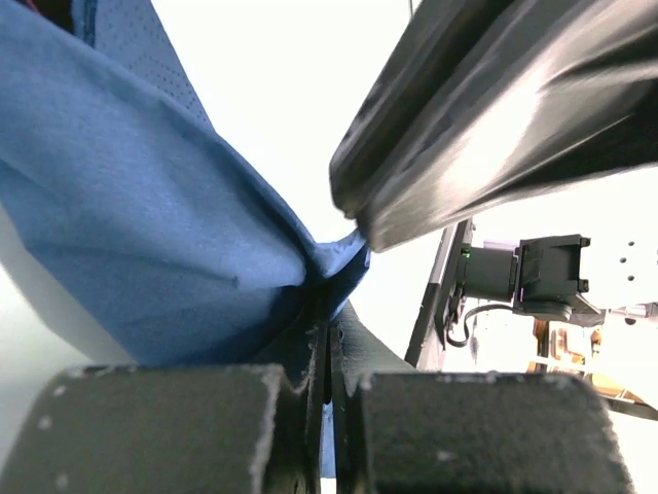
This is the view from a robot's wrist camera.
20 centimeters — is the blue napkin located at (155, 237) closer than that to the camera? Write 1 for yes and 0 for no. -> 1
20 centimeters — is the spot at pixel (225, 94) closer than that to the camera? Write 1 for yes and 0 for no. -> 1
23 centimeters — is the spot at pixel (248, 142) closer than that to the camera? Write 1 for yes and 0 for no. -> 1
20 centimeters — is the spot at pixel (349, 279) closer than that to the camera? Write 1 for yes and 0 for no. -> 1
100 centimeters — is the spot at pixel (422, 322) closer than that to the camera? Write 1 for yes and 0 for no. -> 1
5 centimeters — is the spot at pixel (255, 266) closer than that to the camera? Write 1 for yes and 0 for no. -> 0
